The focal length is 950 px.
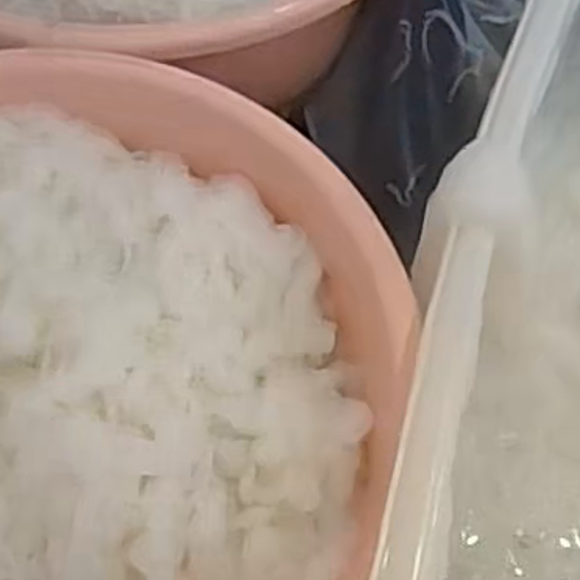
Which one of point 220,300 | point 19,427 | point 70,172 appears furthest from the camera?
point 70,172

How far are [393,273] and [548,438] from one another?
0.136 metres

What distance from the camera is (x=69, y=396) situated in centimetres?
47.0

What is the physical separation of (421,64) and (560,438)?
321mm

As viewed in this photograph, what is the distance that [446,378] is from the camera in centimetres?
48.2

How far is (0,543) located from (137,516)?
0.063 m

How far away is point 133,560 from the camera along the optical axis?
1.458 ft

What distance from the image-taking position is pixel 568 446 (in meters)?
0.565

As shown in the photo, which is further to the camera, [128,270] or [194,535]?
[128,270]

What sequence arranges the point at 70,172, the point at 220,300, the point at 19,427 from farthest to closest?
1. the point at 70,172
2. the point at 220,300
3. the point at 19,427

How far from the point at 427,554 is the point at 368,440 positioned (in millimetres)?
112

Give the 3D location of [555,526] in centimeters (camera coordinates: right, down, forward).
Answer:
(15.2, 13.4, 54.8)

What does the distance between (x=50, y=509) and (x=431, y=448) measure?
18.0 centimetres

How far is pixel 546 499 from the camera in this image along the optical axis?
0.554 m

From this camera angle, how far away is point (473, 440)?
1.867ft

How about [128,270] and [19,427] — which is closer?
[19,427]

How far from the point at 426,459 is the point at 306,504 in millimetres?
78

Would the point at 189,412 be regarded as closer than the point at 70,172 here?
Yes

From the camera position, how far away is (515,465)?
1.845 ft

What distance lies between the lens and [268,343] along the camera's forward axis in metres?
0.546

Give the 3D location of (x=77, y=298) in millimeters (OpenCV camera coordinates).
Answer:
(-117, 4, 524)

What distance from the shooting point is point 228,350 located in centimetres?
52.6

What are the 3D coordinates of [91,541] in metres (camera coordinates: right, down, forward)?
(-0.090, 0.113, 0.436)
